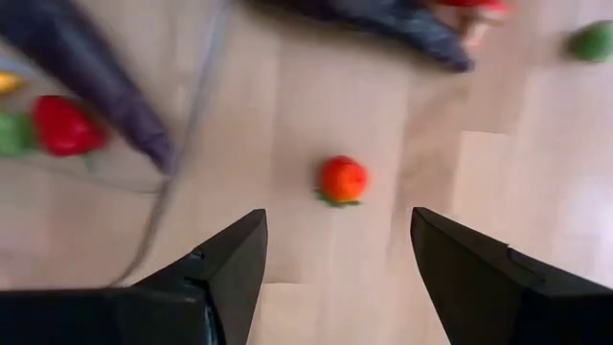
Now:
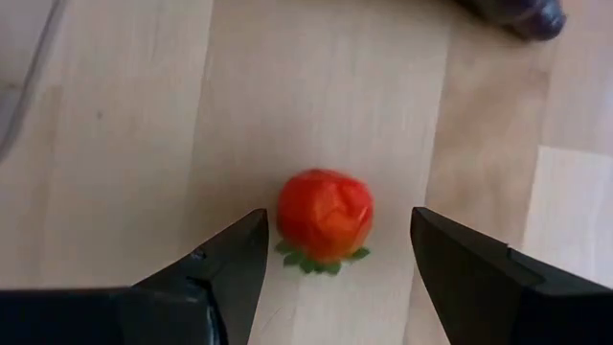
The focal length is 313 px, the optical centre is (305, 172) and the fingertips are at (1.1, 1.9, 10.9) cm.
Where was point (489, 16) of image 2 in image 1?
[430, 61]
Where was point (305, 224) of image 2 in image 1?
[335, 185]
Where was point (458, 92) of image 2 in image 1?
[415, 104]
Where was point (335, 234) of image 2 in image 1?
[349, 189]
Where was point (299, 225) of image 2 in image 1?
[332, 186]
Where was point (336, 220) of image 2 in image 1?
[349, 183]
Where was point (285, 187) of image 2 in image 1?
[322, 165]
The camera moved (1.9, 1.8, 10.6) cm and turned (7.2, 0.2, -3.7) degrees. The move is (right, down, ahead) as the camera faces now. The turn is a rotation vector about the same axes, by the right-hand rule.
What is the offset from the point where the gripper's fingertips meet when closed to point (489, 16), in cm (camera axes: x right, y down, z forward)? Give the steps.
In image 1: (430, 61)
Lens distortion: small
Without the rotation = (430, 61) rotated by (-7.2, -0.2, 3.7) degrees = (430, 112)
Parallax in y = 112 - 16 = 96 px
Pixels from centre = 112 - 172 = -60 px
Depth = (focal length × move down - pixels from centre × move ahead) / parallax = (313 × 1.8 - (-60) × 10.6) / 96 = (563.4 - (-636)) / 96 = 1199.4 / 96 = 12.5 cm
Right of the camera ≈ 7.5 cm
Down from the camera ≈ -6.3 cm
Offset = (right, down, depth) - fingertips = (7.5, -6.3, 12.5) - (1.1, 1.9, 10.9) = (6.4, -8.2, 1.6) cm
Between the fingers? no
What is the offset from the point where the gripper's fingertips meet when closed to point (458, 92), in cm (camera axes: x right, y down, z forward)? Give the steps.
In image 1: (415, 104)
Lens distortion: small
Without the rotation = (415, 104) rotated by (-7.2, -0.2, 3.7) degrees = (415, 151)
Parallax in y = 151 - 92 = 59 px
Pixels from centre = 151 - 172 = -21 px
Depth = (focal length × move down - pixels from centre × move ahead) / parallax = (313 × 1.8 - (-21) × 10.6) / 59 = (563.4 - (-222.6)) / 59 = 786 / 59 = 13.3 cm
Right of the camera = (x - centre x) × depth / focal length = (458 - 305) × 13.3 / 313 = 6.5 cm
Down from the camera = (y - centre y) × depth / focal length = (92 - 172) × 13.3 / 313 = -3.4 cm
Offset = (right, down, depth) - fingertips = (6.5, -3.4, 13.3) - (1.1, 1.9, 10.9) = (5.4, -5.3, 2.4) cm
Between the fingers? no
